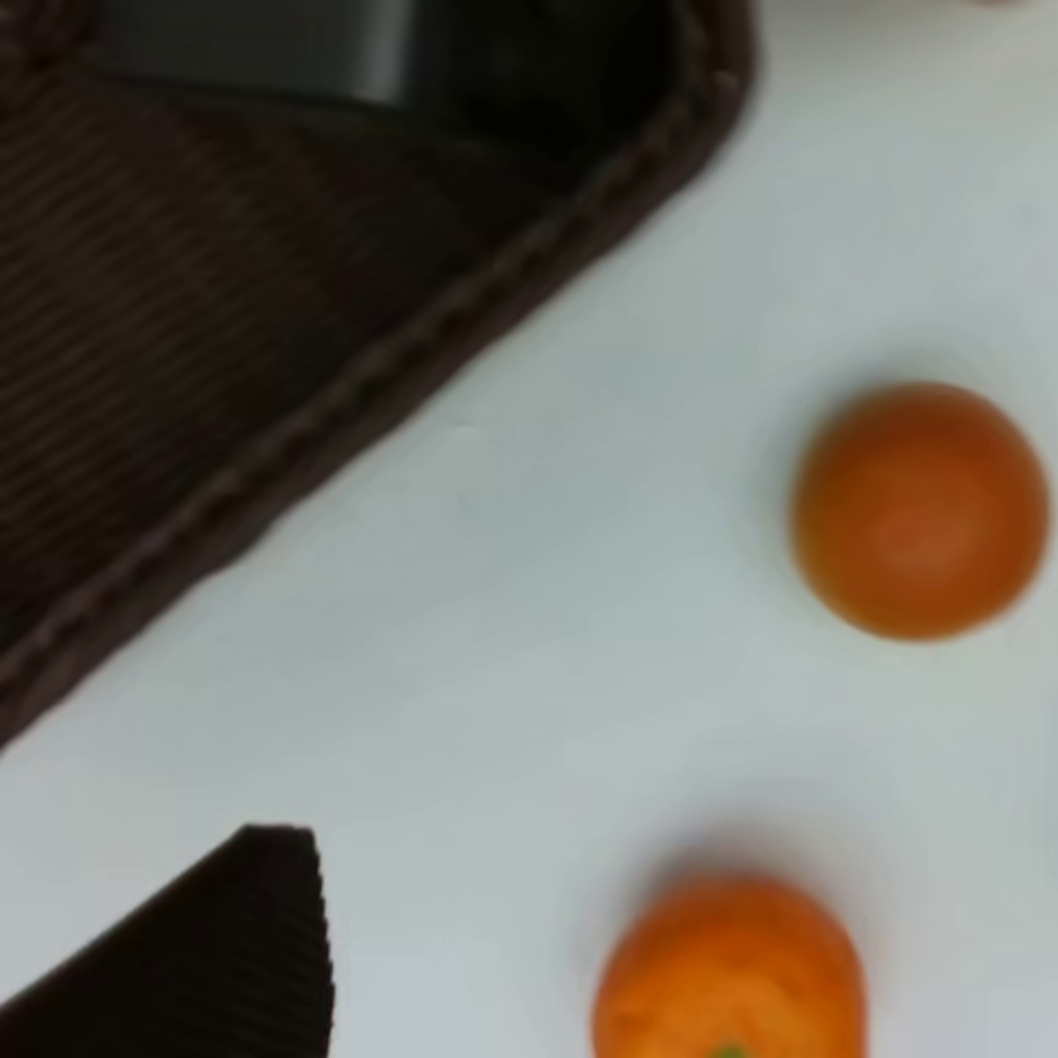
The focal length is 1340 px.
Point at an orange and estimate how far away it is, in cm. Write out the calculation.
Pixel: (737, 968)
Edge pixels: (609, 967), (860, 967)
Apparent size = 860 - 609 = 251 px
Actual size ≈ 6.4 cm
Distance = focal length × actual size / apparent size = 1340 × 6.4 / 251 = 34.2 cm
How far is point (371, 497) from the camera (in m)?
0.376
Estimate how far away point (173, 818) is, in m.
0.389
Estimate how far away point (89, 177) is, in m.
0.360
